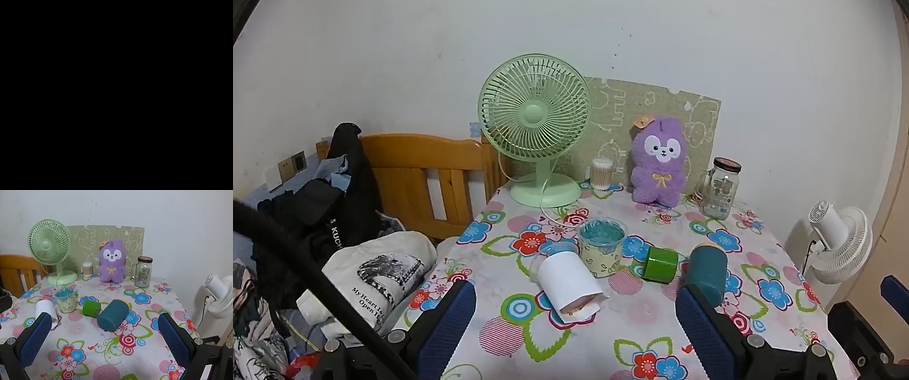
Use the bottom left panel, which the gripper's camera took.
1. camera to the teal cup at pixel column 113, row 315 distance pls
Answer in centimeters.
35.4 cm, roughly.
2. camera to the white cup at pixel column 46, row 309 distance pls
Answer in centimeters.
33.2 cm, roughly.
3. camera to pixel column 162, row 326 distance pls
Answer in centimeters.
10.9 cm, roughly.
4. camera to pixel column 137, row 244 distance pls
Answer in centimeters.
67.6 cm, roughly.
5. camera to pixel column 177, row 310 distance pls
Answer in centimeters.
45.7 cm, roughly.
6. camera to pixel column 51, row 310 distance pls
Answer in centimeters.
33.9 cm, roughly.
